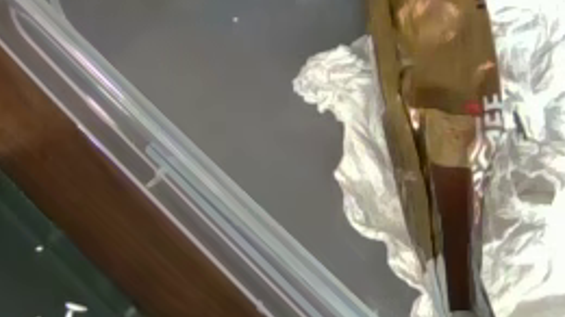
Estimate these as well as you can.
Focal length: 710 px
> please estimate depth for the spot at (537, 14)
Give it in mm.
Close to 262 millimetres.
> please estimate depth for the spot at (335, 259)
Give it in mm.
Close to 246 millimetres.
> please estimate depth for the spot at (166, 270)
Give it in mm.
Close to 244 millimetres.
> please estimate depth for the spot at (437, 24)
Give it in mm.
Close to 234 millimetres.
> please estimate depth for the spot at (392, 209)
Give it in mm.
Close to 240 millimetres.
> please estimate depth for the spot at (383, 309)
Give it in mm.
Close to 242 millimetres.
